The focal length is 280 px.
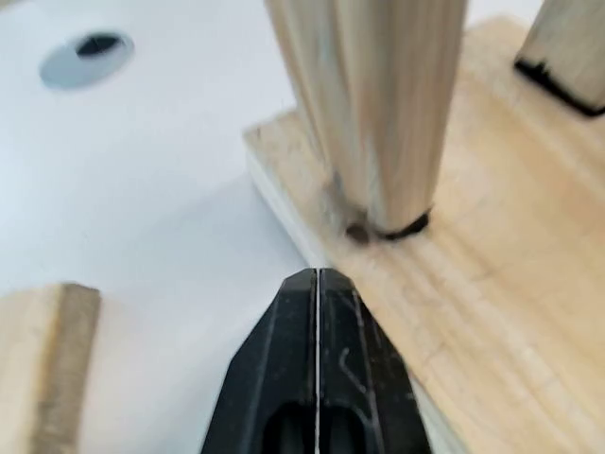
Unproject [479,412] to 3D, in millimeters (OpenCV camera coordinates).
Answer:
(45, 44, 76)

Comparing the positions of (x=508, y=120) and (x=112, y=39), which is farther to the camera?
(x=112, y=39)

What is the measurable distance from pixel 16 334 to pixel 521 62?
0.224 meters

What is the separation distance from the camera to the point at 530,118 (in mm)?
118

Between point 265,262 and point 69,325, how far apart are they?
0.073m

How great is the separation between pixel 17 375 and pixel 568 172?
0.662 feet

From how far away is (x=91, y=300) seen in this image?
0.374 ft

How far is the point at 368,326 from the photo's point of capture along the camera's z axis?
0.228 feet

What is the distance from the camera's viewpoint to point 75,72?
189 mm

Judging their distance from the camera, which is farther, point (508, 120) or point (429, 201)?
point (508, 120)

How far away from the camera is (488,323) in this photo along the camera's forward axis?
0.282 ft

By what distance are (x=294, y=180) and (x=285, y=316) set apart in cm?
6.0

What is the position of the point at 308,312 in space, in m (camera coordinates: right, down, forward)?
(-0.001, 0.016, 0.072)

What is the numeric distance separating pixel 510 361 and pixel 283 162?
102 millimetres

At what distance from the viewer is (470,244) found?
0.320ft

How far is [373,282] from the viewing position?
89mm

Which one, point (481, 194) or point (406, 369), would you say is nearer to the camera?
point (406, 369)

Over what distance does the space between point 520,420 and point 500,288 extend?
36mm

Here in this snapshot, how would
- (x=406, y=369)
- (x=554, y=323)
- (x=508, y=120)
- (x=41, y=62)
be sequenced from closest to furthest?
(x=406, y=369), (x=554, y=323), (x=508, y=120), (x=41, y=62)

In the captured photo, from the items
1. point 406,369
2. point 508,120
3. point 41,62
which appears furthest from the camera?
point 41,62

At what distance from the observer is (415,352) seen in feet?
0.273

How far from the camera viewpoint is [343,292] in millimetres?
81

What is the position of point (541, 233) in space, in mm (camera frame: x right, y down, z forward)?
(78, -5, 98)
